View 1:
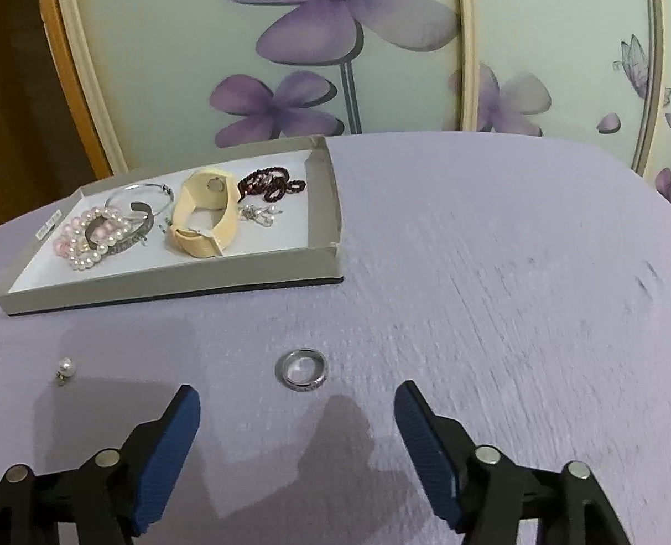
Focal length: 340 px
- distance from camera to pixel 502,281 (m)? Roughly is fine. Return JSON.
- {"result_m": 0.19}
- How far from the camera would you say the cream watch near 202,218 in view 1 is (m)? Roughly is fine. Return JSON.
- {"result_m": 0.27}
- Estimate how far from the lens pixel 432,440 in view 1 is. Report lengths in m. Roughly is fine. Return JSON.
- {"result_m": 0.08}
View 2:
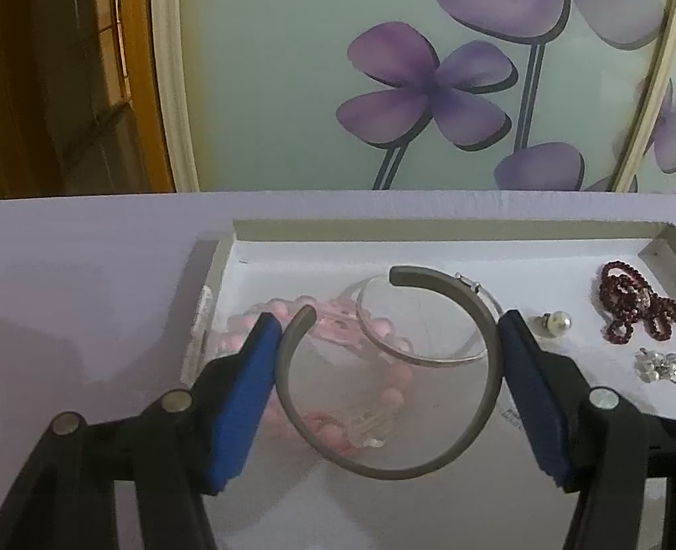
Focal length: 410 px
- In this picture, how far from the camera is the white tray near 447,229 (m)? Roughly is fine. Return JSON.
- {"result_m": 0.22}
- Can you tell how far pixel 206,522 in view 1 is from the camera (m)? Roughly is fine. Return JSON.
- {"result_m": 0.10}
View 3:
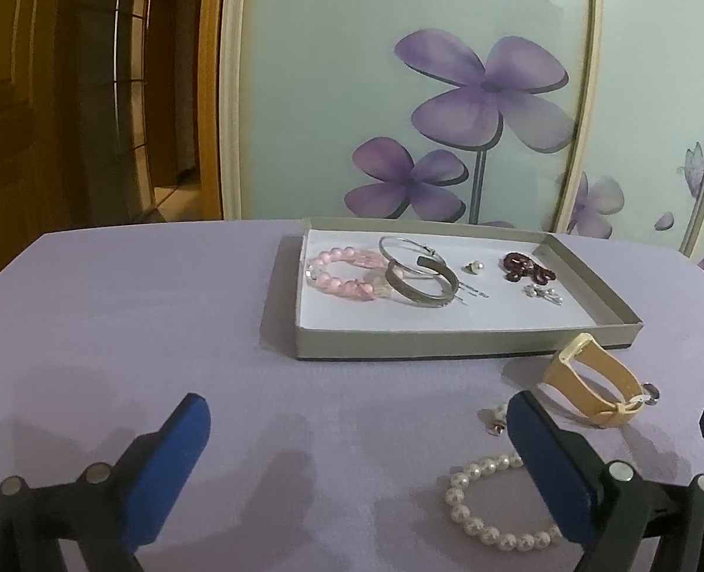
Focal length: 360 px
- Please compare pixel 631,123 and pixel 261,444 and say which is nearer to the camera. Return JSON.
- {"result": "pixel 261,444"}
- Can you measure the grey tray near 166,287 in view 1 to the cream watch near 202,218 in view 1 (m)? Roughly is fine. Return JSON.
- {"result_m": 0.10}
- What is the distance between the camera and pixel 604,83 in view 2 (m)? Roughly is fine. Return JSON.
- {"result_m": 0.53}
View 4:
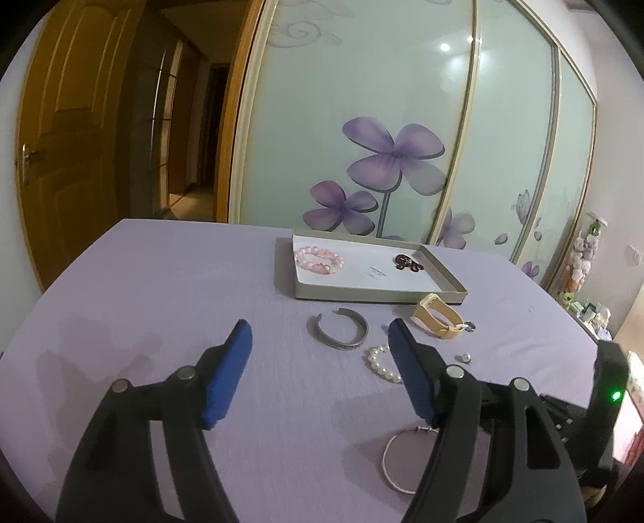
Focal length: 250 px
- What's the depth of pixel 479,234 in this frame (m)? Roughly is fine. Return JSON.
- {"result_m": 1.12}
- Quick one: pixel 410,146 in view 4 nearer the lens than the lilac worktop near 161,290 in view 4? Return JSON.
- {"result": false}
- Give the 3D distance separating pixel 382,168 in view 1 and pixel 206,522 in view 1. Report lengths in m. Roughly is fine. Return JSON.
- {"result_m": 0.31}
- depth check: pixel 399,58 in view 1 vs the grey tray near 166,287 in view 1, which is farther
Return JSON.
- {"result": "pixel 399,58 in view 1"}
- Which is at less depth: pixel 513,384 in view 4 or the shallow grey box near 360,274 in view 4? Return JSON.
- {"result": "pixel 513,384 in view 4"}
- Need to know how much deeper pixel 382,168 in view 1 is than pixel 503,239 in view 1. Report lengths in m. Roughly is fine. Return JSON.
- {"result_m": 0.09}
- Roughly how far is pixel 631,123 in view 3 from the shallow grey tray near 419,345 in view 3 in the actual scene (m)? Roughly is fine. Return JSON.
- {"result_m": 1.04}
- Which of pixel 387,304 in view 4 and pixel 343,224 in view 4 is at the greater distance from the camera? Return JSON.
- {"result": "pixel 343,224 in view 4"}
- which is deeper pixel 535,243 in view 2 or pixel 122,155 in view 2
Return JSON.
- {"result": "pixel 122,155 in view 2"}
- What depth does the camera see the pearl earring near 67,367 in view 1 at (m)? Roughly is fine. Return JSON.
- {"result_m": 0.15}
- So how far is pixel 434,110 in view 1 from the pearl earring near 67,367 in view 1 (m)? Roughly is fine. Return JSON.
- {"result_m": 0.80}
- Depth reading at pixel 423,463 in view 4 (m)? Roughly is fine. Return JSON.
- {"result_m": 0.15}
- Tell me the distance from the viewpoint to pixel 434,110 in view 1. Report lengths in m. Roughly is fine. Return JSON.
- {"result_m": 0.70}
